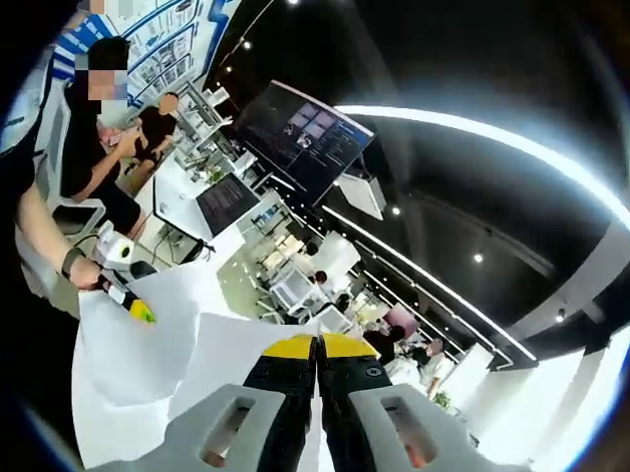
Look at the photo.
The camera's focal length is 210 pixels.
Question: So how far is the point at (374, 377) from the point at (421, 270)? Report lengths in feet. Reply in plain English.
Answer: 15.1 ft

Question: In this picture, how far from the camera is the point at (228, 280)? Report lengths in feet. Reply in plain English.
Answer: Roughly 10.1 ft from the viewpoint.

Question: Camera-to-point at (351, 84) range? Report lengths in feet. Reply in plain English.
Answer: It's 7.1 ft away.

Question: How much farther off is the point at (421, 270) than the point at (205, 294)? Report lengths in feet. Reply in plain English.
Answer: That's about 12.1 ft.

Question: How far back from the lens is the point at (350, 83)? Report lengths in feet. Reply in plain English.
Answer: Roughly 7.1 ft from the viewpoint.

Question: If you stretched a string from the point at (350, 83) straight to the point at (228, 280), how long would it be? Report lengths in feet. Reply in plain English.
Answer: Roughly 10.9 ft in a straight line.

